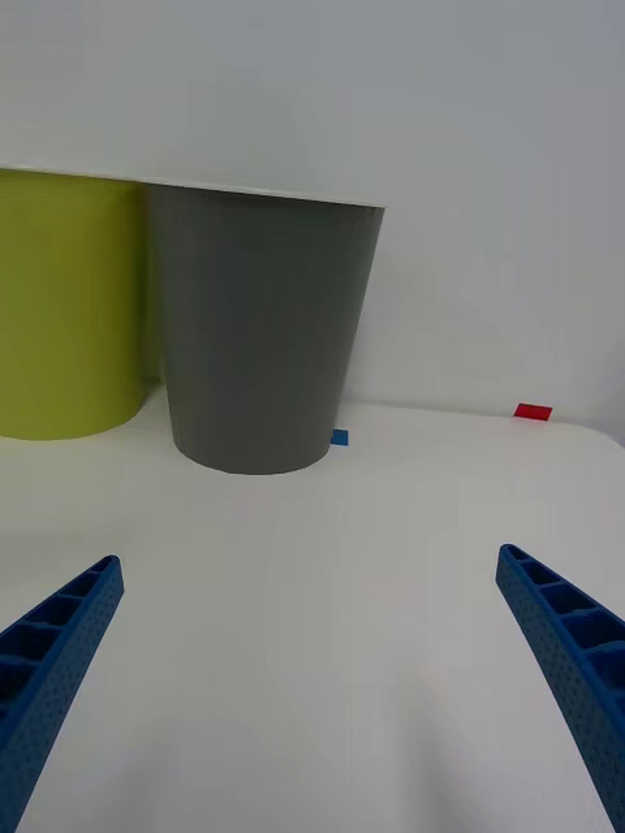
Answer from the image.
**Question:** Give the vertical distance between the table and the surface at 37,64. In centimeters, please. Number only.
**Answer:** 32.3

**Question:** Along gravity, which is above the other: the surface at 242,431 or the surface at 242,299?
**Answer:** surface at 242,299

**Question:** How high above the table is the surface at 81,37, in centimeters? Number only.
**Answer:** 34.9

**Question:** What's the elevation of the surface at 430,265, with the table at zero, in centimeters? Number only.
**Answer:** 17.4

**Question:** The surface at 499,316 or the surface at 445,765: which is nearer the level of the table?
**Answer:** surface at 445,765

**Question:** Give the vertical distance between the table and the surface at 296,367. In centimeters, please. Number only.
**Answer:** 10.2

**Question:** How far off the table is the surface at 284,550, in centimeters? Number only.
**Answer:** 0.0

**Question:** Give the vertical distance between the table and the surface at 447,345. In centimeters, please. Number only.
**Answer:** 8.4

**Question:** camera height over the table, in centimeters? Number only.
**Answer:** 22.6

